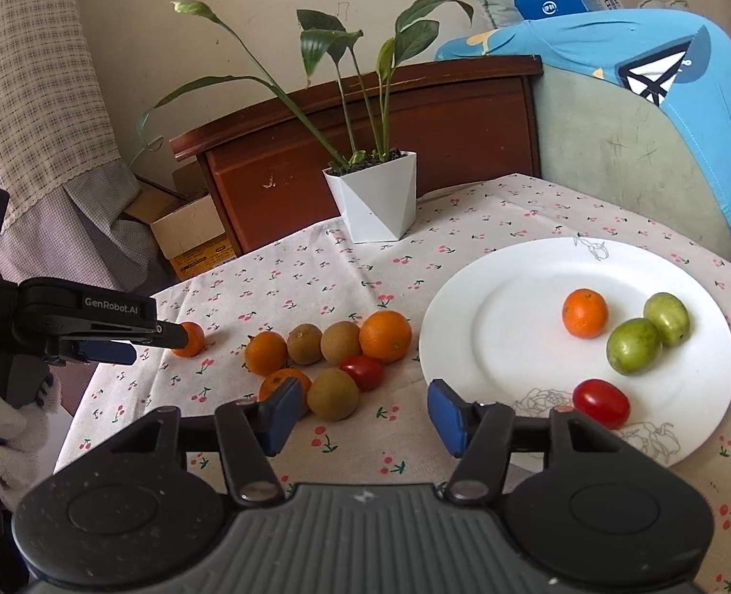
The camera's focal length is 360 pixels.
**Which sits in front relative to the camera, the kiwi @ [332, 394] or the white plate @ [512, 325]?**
The kiwi is closest.

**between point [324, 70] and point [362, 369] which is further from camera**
Point [324, 70] is more distant.

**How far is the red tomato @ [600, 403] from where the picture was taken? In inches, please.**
5.1 inches, roughly.

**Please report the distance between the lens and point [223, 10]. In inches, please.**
21.7 inches.

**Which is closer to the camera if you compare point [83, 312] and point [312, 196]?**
Looks like point [83, 312].

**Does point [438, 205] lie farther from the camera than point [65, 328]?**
yes

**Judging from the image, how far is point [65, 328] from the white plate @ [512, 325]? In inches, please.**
They're about 10.1 inches apart.

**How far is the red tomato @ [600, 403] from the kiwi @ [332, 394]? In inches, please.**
Estimated: 5.2 inches.

